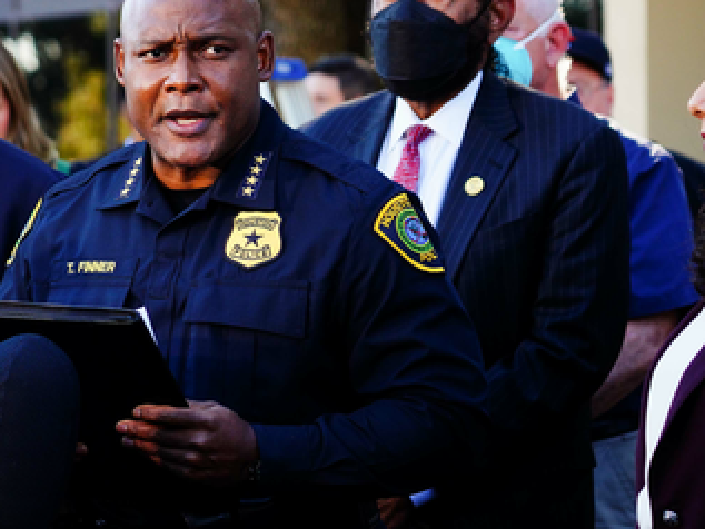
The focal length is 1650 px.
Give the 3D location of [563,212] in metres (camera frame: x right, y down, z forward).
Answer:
(0.46, -0.11, 3.67)

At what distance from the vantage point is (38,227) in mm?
3149

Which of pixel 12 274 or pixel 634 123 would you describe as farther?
pixel 634 123

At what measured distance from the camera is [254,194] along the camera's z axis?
9.57ft

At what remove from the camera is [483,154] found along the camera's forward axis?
12.3 feet

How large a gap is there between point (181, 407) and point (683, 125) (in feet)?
46.4

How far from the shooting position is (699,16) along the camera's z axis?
1590cm

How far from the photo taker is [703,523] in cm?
286

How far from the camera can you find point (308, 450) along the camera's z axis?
2671 millimetres

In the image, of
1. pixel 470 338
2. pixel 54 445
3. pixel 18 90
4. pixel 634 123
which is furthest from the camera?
pixel 634 123

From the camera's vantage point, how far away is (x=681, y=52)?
1572 cm

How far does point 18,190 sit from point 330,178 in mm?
1049

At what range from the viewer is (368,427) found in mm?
2726

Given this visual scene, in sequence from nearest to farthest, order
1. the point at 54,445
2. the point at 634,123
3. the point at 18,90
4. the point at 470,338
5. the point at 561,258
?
the point at 54,445, the point at 470,338, the point at 561,258, the point at 18,90, the point at 634,123

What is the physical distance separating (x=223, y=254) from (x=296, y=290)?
0.53 feet

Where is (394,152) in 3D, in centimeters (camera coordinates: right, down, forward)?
(10, -27, 396)

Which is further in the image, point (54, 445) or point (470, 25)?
point (470, 25)

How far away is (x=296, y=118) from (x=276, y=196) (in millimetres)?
4010

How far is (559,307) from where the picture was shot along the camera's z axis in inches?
143

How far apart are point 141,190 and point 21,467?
0.81m

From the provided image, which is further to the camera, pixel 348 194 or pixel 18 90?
pixel 18 90

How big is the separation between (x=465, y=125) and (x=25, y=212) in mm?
1027

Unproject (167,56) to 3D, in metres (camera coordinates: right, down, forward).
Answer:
(-0.33, -0.37, 2.92)
